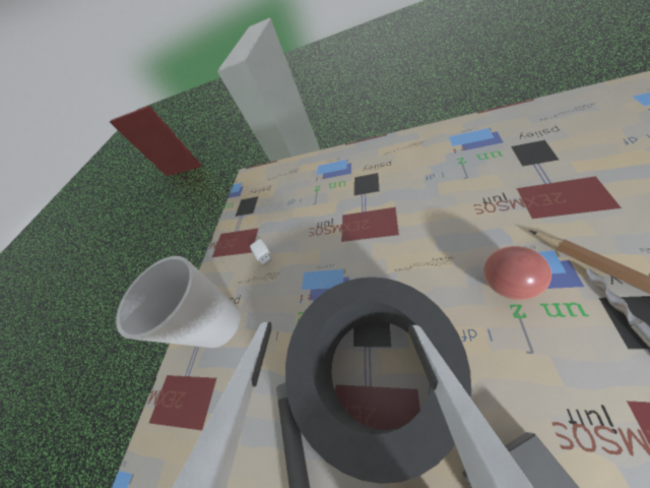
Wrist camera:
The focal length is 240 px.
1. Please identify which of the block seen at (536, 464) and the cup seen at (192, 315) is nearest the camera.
the block
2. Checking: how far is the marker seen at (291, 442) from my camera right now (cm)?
approx. 17.2cm
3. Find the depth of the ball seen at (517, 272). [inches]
approx. 6.5in
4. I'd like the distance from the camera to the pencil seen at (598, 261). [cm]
approx. 17.9cm
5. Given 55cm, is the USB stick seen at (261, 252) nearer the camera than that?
yes
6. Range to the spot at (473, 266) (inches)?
approx. 8.4in
